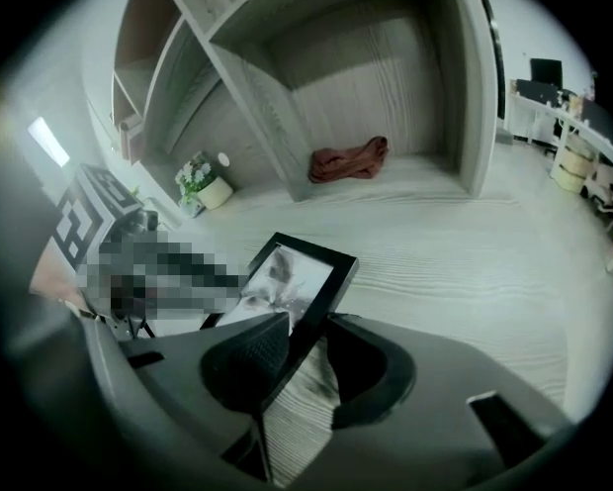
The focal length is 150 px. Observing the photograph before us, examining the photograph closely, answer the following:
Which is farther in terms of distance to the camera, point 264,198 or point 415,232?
point 264,198

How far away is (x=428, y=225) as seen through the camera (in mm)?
122

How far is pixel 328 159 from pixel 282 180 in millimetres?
90

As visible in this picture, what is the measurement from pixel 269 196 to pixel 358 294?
0.917 feet

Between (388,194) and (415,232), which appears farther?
(388,194)

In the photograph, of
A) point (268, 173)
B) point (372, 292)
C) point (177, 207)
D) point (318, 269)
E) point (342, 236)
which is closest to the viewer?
point (372, 292)

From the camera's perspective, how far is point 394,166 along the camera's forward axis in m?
0.203

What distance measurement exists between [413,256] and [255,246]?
7.76 inches

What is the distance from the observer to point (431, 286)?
0.092 meters

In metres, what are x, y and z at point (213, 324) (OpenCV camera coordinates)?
(-0.107, 0.091, 0.144)

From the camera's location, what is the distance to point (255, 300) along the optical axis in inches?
5.68

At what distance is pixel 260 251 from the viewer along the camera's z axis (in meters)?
0.175

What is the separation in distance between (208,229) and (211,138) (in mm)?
278

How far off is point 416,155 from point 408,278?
234mm

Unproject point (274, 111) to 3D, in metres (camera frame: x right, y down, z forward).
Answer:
(-0.049, -0.201, 0.174)

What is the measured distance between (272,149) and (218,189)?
361 mm

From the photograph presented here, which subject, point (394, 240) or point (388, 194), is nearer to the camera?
point (394, 240)

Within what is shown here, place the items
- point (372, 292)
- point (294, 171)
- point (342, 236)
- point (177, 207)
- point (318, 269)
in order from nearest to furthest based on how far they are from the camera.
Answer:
point (372, 292) → point (318, 269) → point (342, 236) → point (294, 171) → point (177, 207)

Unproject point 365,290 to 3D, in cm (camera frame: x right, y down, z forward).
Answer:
(4.8, 3.7, 11.4)

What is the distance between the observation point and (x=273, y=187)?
0.342 m

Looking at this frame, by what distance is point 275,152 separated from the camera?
190 millimetres

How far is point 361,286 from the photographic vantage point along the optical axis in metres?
0.117

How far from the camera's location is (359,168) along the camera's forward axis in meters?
0.209
